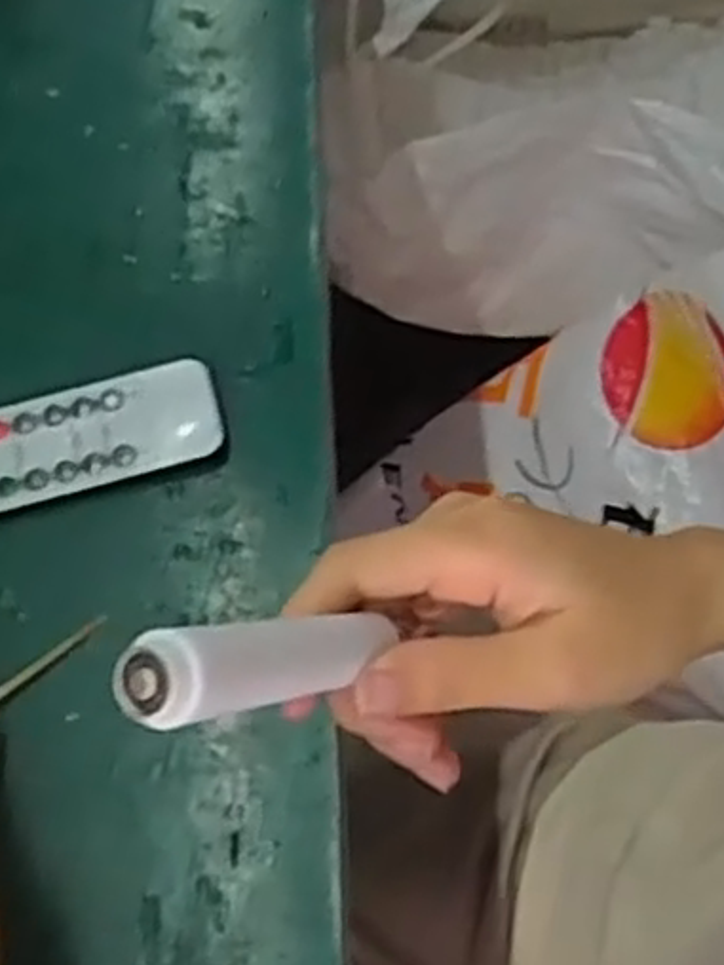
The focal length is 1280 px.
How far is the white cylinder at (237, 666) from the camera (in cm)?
28.3
